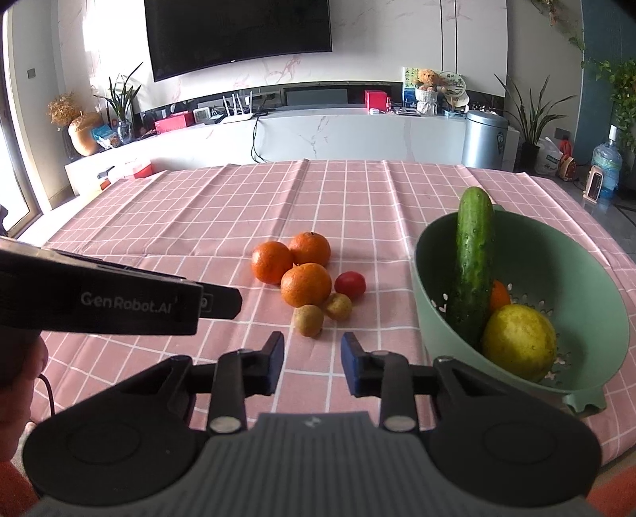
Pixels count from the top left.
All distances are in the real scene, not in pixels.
Going straight from the spot at pixel (254, 66) to the spot at pixel (396, 188) covers 66.4 inches.
The distance of the spot at pixel (274, 253) from the spot at pixel (207, 179) is about 14.9 inches.
In this photo, of the spot at pixel (442, 351) and the spot at pixel (254, 66), the more distant one is the spot at pixel (254, 66).
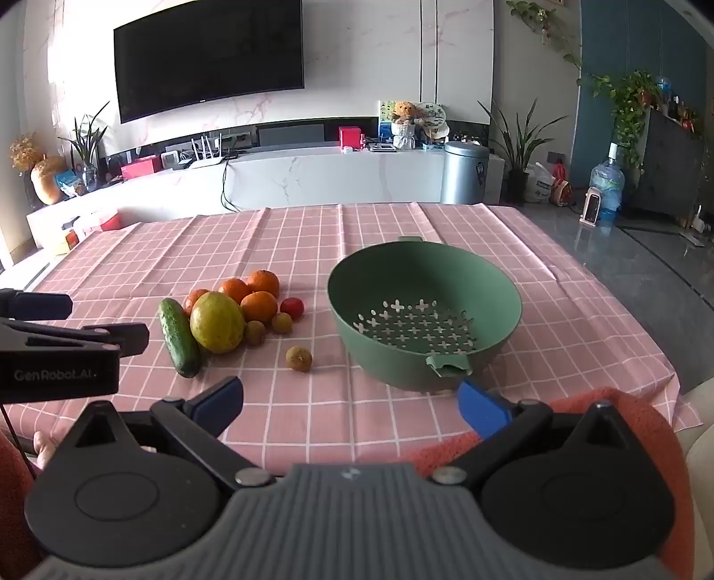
Going straight from the spot at pixel (366, 449) to the spot at pixel (197, 245) covers 20.5 inches.
The distance of the spot at pixel (425, 21) from the spot at pixel (511, 175) is about 45.0 inches.
In this photo, of the spot at pixel (522, 398) and the spot at pixel (197, 245), the more distant one is the spot at pixel (197, 245).
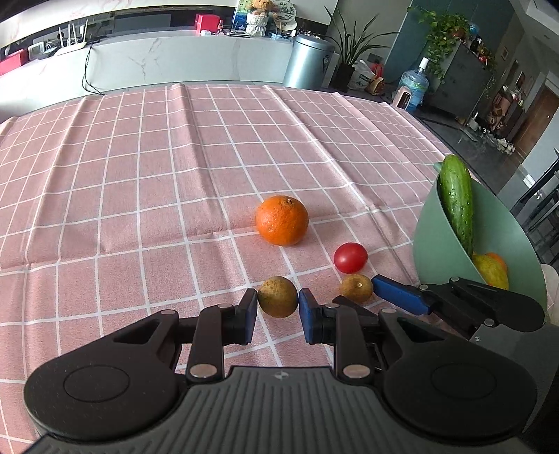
Going straight from the spot at pixel (472, 121) to the spot at pixel (240, 242) covers 162.8 inches.
The distance of the spot at pixel (117, 133) from the spot at pixel (230, 22) is about 65.4 inches.
In this photo, of the spot at pixel (240, 242) and the spot at pixel (230, 22), the more distant one is the spot at pixel (230, 22).
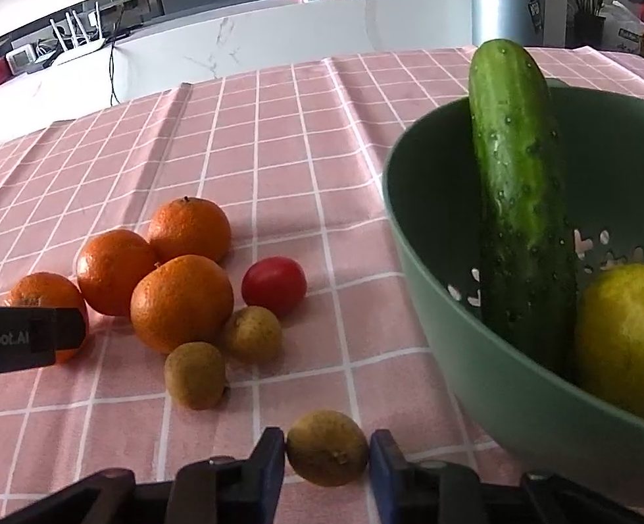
Going straight from the spot at pixel (247, 251) to the spot at pixel (87, 295) covers 3.6 inches.
The distance of the spot at pixel (63, 54) from the spot at pixel (245, 108) is about 62.3 inches.
In this photo, of the spot at pixel (87, 295) and the spot at pixel (247, 251), the more distant one is the spot at pixel (247, 251).
